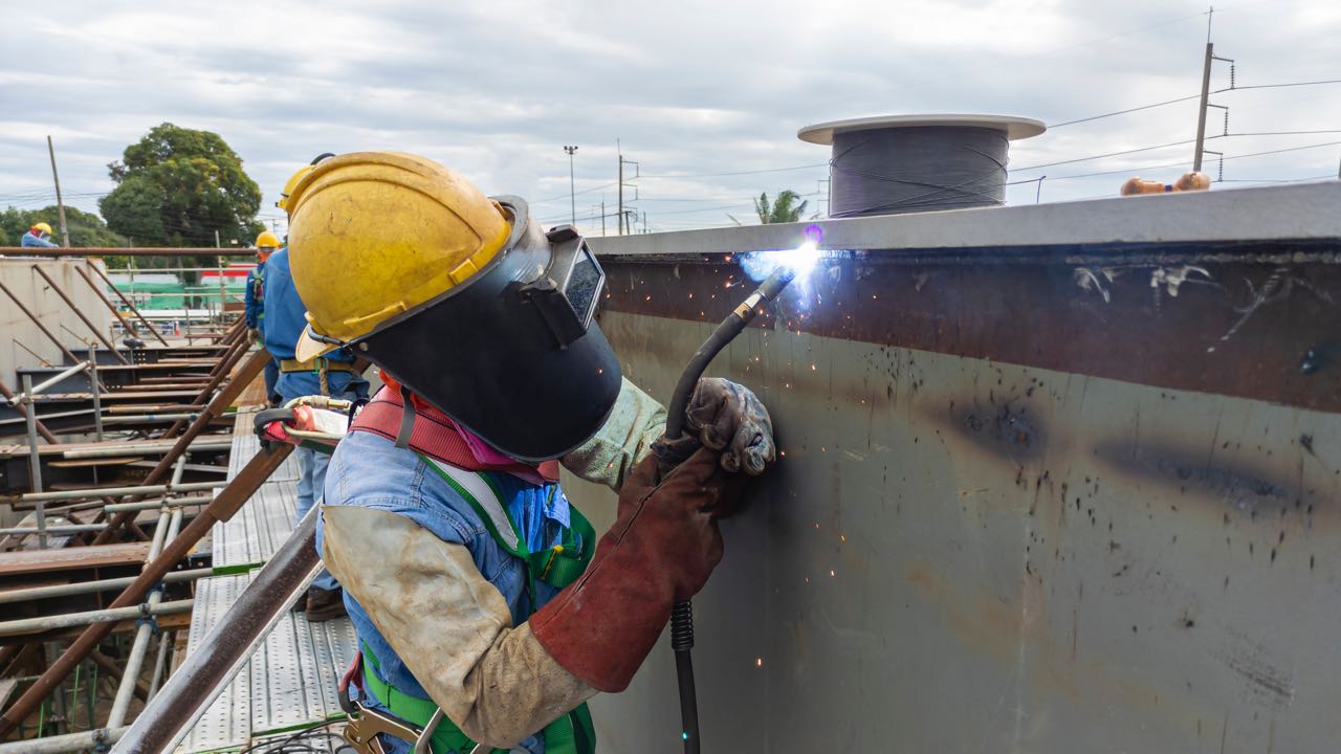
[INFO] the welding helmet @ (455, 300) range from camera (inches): 45.5
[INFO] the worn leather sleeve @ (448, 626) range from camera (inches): 45.6
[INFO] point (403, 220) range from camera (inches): 45.1
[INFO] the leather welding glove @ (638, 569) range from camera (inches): 45.3
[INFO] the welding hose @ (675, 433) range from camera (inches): 47.7
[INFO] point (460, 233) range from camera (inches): 46.0
